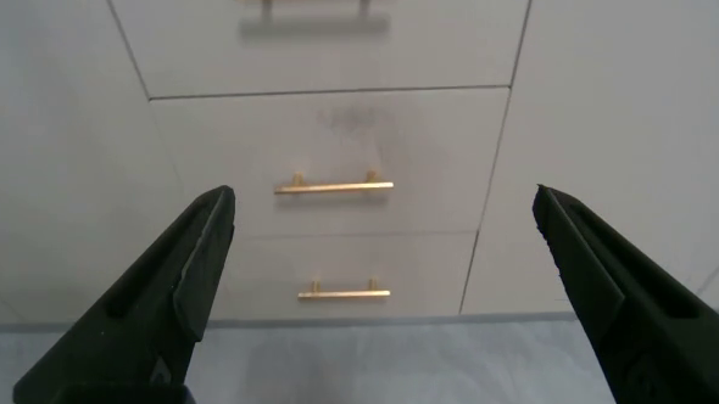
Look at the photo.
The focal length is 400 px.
> Is point (695, 39) nearer the camera than point (631, 139), or is it the reverse? Use a full sentence.
In the depth comparison of point (695, 39) and point (631, 139), the closer one is point (695, 39).
> How far away does point (484, 52) sit from the point where this was shot? Roughly is fine. Tell me briefly.
Point (484, 52) appears at a camera distance of 395 millimeters.
> How much distance separates the camera from point (279, 254)? Roughly is fine. Tell me briefly.
By my estimate, point (279, 254) is 600 millimeters from the camera.
> How far is point (528, 219) from me, looking through this camera? Roughly is fine. Tell me briefly.
The camera is separated from point (528, 219) by 563 millimeters.
> From where this photo was taken, how far away is point (567, 78)? Roughly is fine. Tell me briefly.
Point (567, 78) has a depth from the camera of 417 millimeters.
